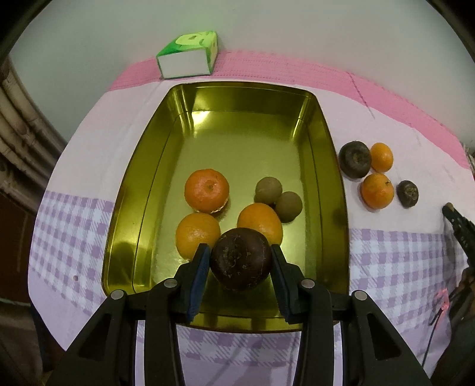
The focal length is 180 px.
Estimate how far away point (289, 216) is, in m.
0.151
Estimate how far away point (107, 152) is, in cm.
19.9
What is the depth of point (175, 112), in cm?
20.3
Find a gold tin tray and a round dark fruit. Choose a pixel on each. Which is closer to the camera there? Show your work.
Gold tin tray: pixel (249, 131), depth ≈ 20.6 cm
Round dark fruit: pixel (241, 255), depth ≈ 10.2 cm
Compare the depths: 10.2 < 20.6
Closer to the camera: round dark fruit
